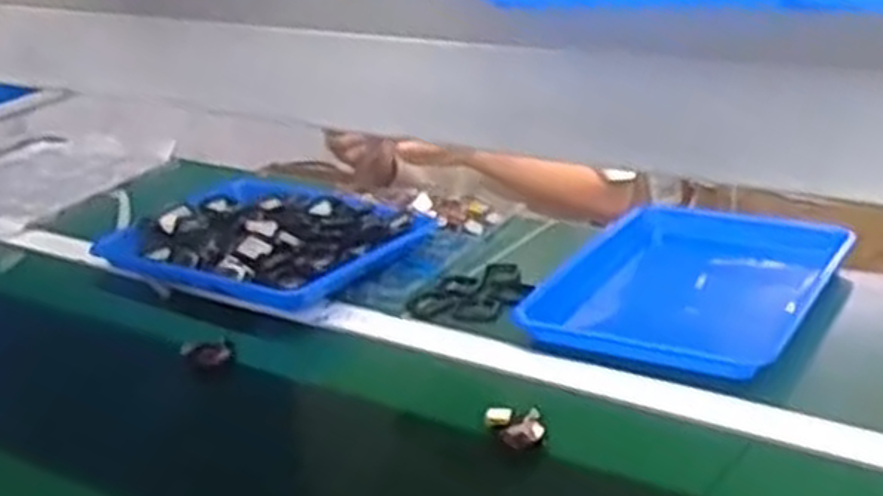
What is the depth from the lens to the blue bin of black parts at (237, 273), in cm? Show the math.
Opposite edges: (93, 254), (435, 221)
Real size across the line of sight ≈ 38.9 cm
Size in pixels = sqrt((435 - 93)^2 + (254 - 221)^2) = 344 px
Focal length ≈ 1120 px
Depth = focal length * real size / size in pixels = 1120 * 38.9 / 344 = 126.7 cm
